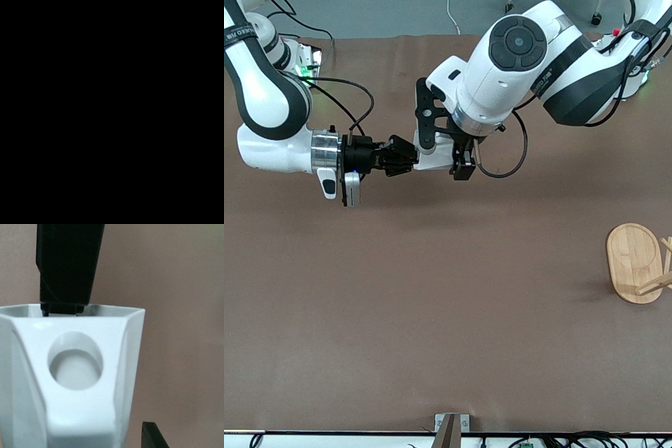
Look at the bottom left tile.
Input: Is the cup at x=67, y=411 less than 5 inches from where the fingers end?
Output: yep
